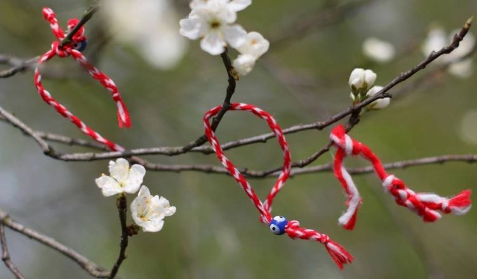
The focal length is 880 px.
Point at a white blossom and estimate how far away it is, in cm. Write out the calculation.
Location: (121, 178)
Edge pixels: (98, 186), (145, 169)
Apparent span = sqrt((145 - 98)**2 + (186 - 169)**2) = 50 px
True span ~ 1.9 cm
Distance from the camera = focal length * true span / apparent span = 880 * 1.9 / 50 = 33.4 cm
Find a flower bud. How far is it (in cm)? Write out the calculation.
Location: (361, 83)
Edge pixels: (354, 101), (366, 70)
Apparent span = sqrt((366 - 354)**2 + (101 - 70)**2) = 33 px
True span ~ 1.4 cm
Distance from the camera = focal length * true span / apparent span = 880 * 1.4 / 33 = 37.3 cm
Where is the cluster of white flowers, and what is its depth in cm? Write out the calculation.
Location: (144, 201)
Edge pixels: (109, 162), (163, 224)
Apparent span = sqrt((163 - 109)**2 + (224 - 162)**2) = 82 px
True span ~ 3.2 cm
Distance from the camera = focal length * true span / apparent span = 880 * 3.2 / 82 = 34.3 cm
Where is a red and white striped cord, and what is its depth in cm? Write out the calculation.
Location: (278, 184)
Edge pixels: (215, 107), (340, 268)
Apparent span = sqrt((340 - 215)**2 + (268 - 107)**2) = 204 px
True span ~ 8.2 cm
Distance from the camera = focal length * true span / apparent span = 880 * 8.2 / 204 = 35.4 cm
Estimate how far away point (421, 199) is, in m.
0.349
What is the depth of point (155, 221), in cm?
34.4
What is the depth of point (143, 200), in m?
0.342
